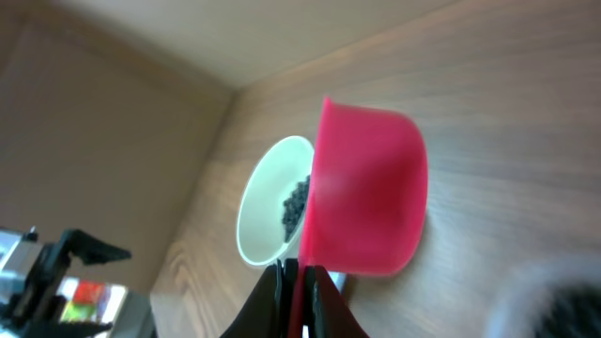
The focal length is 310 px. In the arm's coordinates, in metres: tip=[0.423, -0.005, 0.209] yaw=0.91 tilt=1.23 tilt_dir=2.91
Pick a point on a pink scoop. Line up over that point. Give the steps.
Pink scoop: pixel (351, 225)
Spot straight below the gripper: (540, 334)
Offset right in the picture ≈ 0.001 m
Offset up in the picture ≈ 0.026 m
Picture right, in the arm's axes = (cos(yaw), sin(yaw)) = (cos(0.91), sin(0.91)) = (0.614, 0.790)
Picture up, in the arm's axes = (-sin(yaw), cos(yaw)) = (-0.790, 0.614)
Move = offset right × picture right + offset up × picture up = 0.001 × (0.614, 0.790) + 0.026 × (-0.790, 0.614) = (-0.020, 0.017) m
Target = tip + move = (0.423, -0.005) + (-0.020, 0.017) = (0.403, 0.012) m
Length of the move = √((-0.020)² + 0.017²) = 0.026 m
Already lined up (within 0.02 m)? 0.026 ≥ 0.02, so no
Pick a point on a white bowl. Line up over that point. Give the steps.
White bowl: pixel (283, 169)
Spot straight below the gripper: (540, 334)
Offset right in the picture ≈ -0.224 m
Offset up in the picture ≈ 0.228 m
Picture right, in the arm's axes = (cos(yaw), sin(yaw)) = (cos(0.91), sin(0.91)) = (0.614, 0.790)
Picture up, in the arm's axes = (-sin(yaw), cos(yaw)) = (-0.790, 0.614)
Move = offset right × picture right + offset up × picture up = -0.224 × (0.614, 0.790) + 0.228 × (-0.790, 0.614) = (-0.318, -0.037) m
Target = tip + move = (0.423, -0.005) + (-0.318, -0.037) = (0.105, -0.042) m
Length of the move = √((-0.318)² + (-0.037)²) = 0.320 m
Already lined up (within 0.02 m)? 0.320 ≥ 0.02, so no
